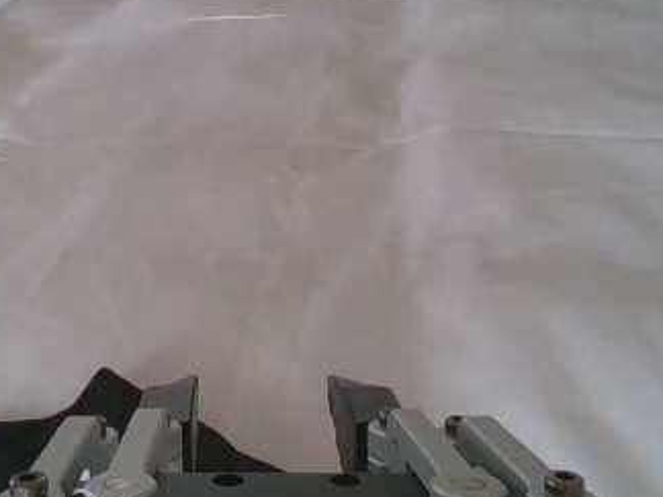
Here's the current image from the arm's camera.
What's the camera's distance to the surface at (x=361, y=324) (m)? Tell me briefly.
About 0.349m.
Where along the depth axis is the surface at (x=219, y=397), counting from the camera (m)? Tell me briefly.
Around 0.307m.
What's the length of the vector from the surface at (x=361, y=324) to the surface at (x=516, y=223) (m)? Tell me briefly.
Close to 0.112m.
